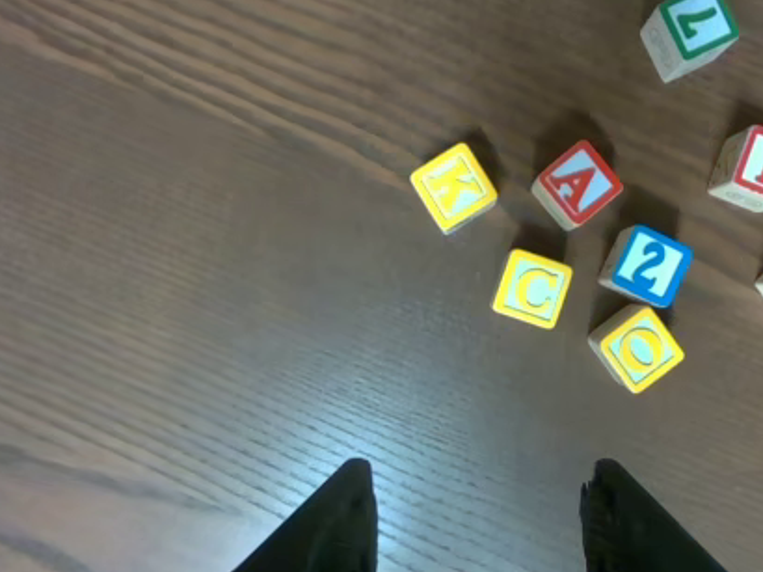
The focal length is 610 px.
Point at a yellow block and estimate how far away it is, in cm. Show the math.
Location: (453, 183)
Edges: (436, 159), (471, 216)
Apparent size = sqrt((471 - 436)^2 + (216 - 159)^2) = 67 px
Physical size: about 3.0 cm
Distance = focal length * physical size / apparent size = 610 * 3.0 / 67 = 27.3 cm
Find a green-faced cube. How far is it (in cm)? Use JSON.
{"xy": [691, 30], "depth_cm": 27.6}
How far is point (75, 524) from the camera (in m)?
0.300
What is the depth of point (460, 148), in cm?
27.3
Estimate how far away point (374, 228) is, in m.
0.302
